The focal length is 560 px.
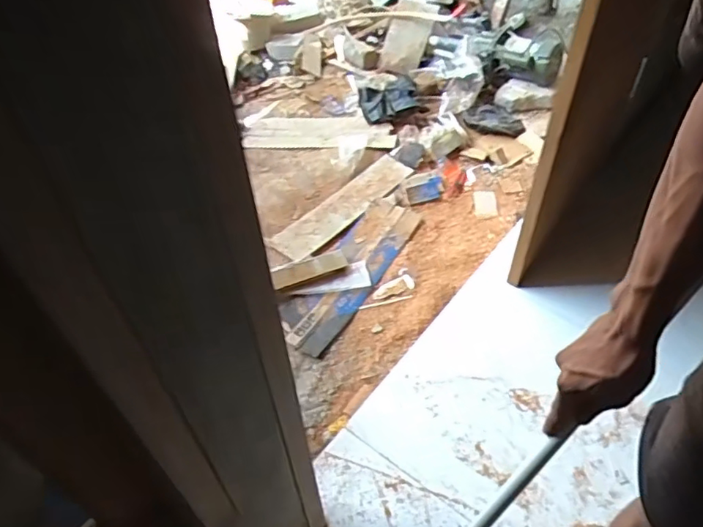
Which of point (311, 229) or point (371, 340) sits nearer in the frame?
point (371, 340)

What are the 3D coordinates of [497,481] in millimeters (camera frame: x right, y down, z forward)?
(311, 463, 1180)

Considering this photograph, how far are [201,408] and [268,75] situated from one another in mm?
1945

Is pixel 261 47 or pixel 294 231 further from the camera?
pixel 261 47

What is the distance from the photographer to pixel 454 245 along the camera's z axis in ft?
5.543

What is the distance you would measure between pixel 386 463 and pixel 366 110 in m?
1.245

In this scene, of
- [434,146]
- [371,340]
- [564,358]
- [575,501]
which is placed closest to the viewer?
[564,358]

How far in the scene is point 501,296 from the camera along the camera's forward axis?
1.502 meters

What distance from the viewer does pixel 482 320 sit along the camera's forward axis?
1.447 meters

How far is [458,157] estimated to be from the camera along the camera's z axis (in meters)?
1.916

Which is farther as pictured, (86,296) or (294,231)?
(294,231)

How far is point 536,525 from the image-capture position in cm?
112.0

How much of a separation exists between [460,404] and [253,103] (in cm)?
145.8

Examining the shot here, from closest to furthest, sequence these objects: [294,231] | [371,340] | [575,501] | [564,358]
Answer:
1. [564,358]
2. [575,501]
3. [371,340]
4. [294,231]

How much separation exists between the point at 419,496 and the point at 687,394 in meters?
0.737

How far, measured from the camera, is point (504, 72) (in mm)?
2013

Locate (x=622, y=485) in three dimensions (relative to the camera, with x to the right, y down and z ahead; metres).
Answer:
(0.574, 0.470, 1.161)

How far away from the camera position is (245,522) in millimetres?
802

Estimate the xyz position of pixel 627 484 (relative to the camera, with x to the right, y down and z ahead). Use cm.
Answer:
(58.3, 46.8, 116.0)

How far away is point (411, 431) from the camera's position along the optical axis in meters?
1.261

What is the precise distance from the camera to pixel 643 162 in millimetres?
1485

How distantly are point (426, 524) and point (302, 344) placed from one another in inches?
21.16

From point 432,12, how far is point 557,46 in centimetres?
59.7
